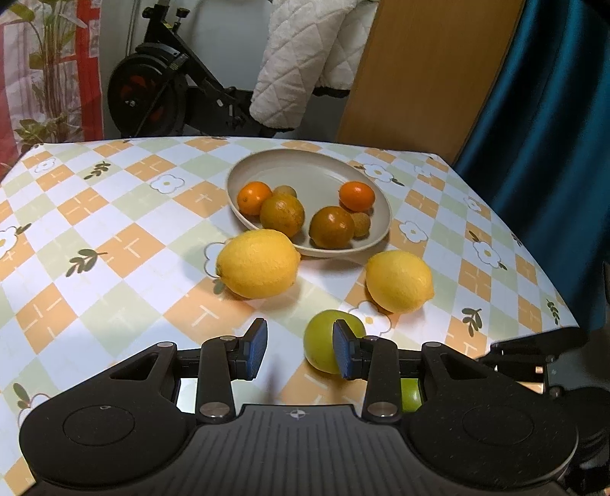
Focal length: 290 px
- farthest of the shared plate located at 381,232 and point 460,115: Point 460,115.
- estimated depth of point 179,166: 35 centimetres.
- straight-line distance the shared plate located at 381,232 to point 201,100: 102 centimetres.
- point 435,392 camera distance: 7 centimetres.
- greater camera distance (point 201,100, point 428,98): Point 201,100.
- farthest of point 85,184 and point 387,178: Point 387,178.
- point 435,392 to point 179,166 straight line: 39 centimetres.
